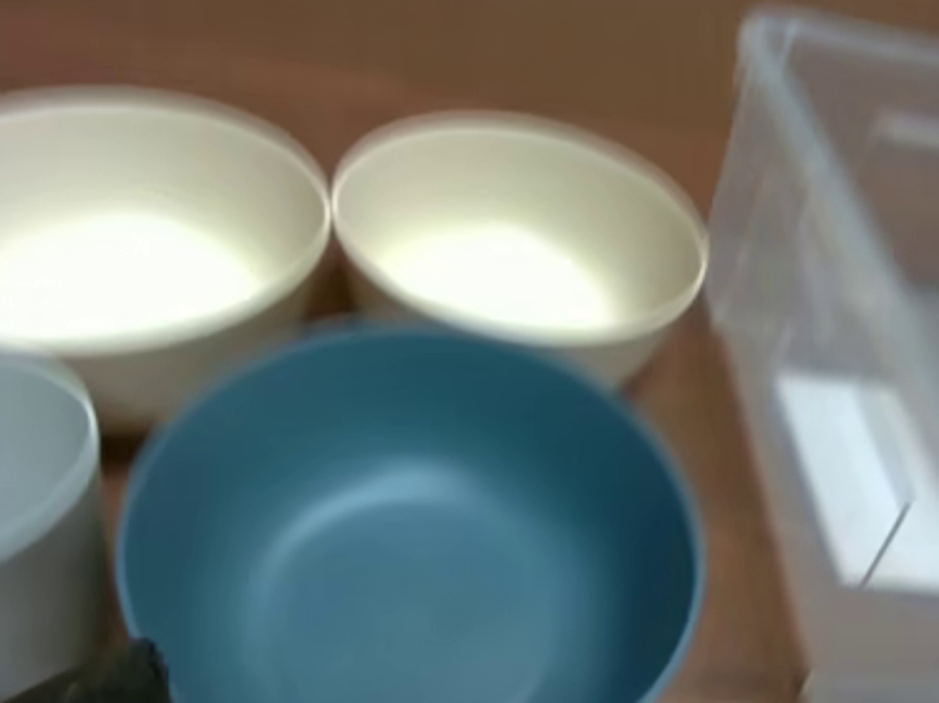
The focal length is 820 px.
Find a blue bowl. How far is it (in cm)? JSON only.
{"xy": [411, 563], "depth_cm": 30.2}
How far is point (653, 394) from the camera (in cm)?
39.6
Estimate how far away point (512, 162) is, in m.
0.43
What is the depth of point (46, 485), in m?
0.24
